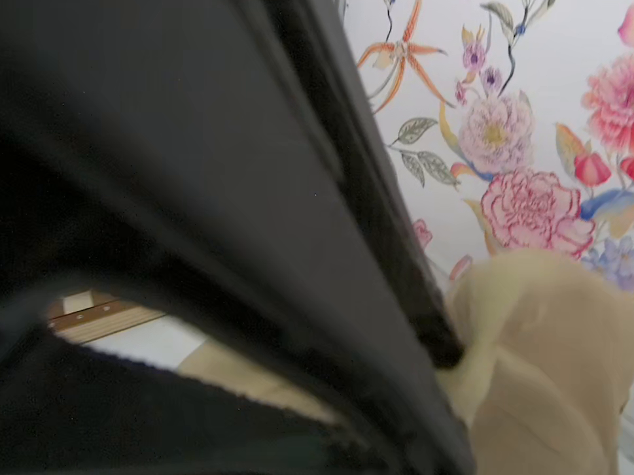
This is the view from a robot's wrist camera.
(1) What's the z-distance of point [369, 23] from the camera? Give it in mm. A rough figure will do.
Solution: 690 millimeters
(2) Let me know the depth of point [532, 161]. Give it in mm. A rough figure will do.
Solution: 524 millimeters
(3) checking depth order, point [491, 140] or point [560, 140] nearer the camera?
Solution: Point [560, 140]
